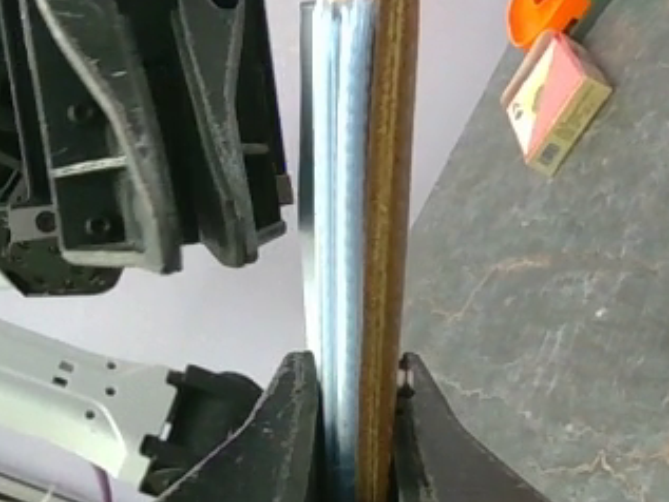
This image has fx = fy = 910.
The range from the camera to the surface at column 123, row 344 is 0.88 m.
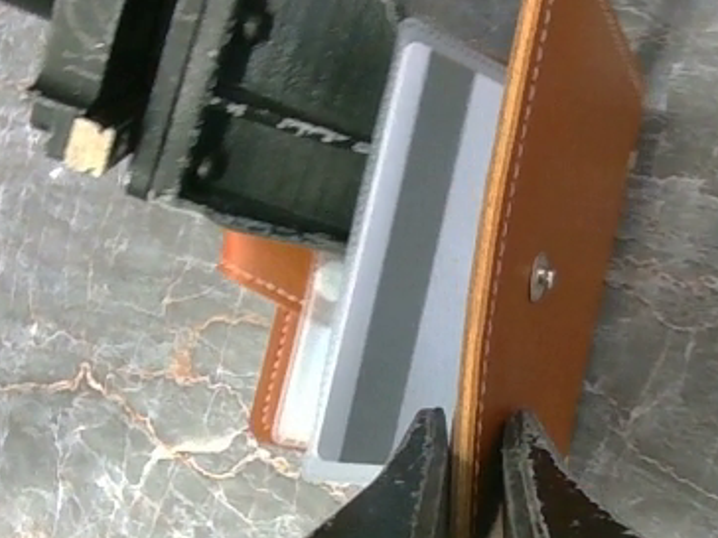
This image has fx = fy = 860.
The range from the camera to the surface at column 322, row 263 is 0.19 m.
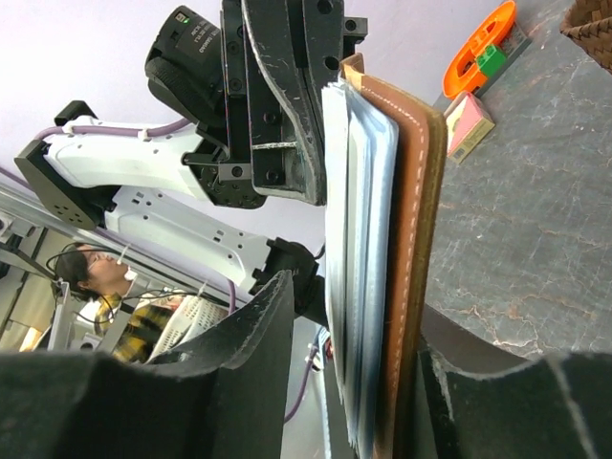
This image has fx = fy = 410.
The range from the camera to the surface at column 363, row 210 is 0.08 m.
